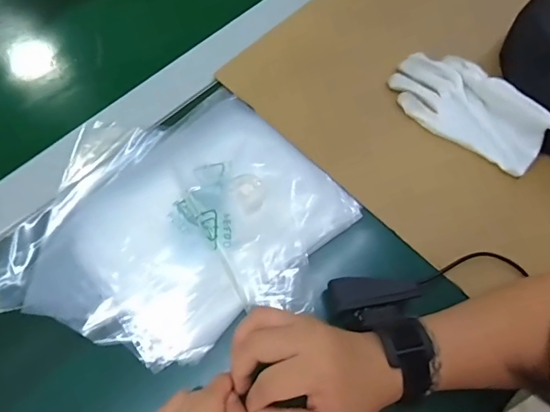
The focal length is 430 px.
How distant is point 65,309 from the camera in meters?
0.369

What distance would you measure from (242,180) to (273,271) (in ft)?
0.306

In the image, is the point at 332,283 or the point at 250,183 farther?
the point at 250,183

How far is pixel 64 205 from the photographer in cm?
39.8

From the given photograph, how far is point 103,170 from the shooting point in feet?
1.349

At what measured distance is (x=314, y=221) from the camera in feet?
1.314

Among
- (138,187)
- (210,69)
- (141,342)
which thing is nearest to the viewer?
(141,342)

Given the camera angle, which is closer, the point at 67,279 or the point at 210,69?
the point at 67,279

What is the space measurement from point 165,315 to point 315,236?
146 mm

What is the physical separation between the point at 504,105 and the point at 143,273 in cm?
37.5

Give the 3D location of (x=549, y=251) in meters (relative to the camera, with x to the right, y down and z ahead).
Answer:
(0.287, 0.048, 0.459)

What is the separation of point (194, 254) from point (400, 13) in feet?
1.678

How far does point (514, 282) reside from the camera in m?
0.403

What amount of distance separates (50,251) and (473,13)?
23.52 inches

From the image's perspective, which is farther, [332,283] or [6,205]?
[6,205]

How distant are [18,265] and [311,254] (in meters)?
0.262

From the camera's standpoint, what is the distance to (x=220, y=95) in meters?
0.451

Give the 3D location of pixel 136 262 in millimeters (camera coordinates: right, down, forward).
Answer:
(-120, 49, 374)

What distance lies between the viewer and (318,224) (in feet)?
1.311

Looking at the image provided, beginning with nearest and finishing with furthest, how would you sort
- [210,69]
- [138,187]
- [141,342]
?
[141,342] < [138,187] < [210,69]

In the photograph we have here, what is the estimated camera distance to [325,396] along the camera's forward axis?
27.9 cm

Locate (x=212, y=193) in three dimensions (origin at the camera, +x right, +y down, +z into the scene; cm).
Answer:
(-5.8, -1.2, 40.0)

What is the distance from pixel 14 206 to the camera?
1.381ft
